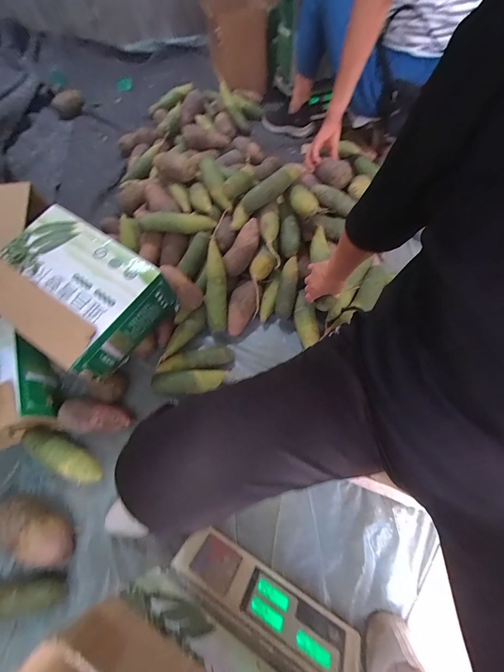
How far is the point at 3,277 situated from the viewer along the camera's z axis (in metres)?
0.603

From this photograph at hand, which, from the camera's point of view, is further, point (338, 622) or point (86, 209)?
point (86, 209)

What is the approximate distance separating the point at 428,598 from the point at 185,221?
3.190 ft

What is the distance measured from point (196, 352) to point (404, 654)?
2.152 feet

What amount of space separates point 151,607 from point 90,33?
2.245 m

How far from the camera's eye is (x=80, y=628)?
0.260 metres

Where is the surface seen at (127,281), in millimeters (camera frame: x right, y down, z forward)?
(-268, -117, 618)

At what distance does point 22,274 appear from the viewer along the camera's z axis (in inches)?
24.42

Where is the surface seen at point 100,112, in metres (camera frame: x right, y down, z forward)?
(-0.783, -1.155, 1.475)

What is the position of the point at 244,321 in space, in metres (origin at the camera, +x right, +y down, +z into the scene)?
(-0.020, -0.039, 0.783)

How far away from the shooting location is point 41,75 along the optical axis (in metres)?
1.688

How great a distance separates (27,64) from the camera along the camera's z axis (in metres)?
1.601

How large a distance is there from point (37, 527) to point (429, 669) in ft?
2.280

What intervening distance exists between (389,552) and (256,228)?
0.798 meters

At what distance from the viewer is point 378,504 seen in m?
0.596

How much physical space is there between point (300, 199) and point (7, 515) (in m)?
0.947

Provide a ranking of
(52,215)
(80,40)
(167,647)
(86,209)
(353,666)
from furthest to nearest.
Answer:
1. (80,40)
2. (86,209)
3. (52,215)
4. (353,666)
5. (167,647)

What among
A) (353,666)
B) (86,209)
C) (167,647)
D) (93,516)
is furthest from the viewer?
(86,209)

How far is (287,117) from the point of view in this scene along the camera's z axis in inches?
47.70

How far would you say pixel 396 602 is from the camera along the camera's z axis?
522mm

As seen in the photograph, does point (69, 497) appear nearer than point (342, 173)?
Yes

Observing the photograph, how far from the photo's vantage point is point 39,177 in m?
1.142

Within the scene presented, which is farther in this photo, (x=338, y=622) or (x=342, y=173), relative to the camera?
(x=342, y=173)
